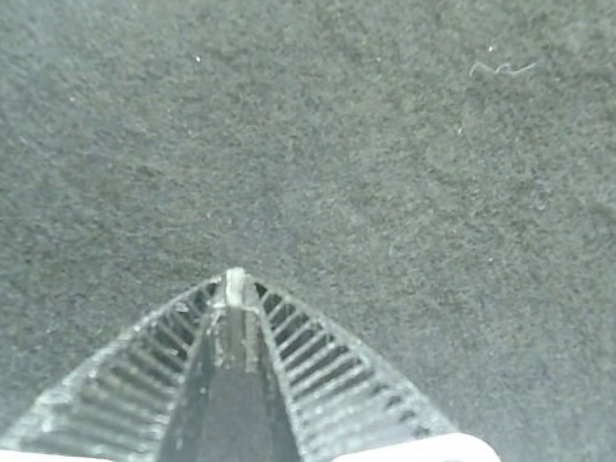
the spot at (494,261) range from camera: 14 cm
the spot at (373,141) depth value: 14 cm
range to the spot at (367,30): 14 cm
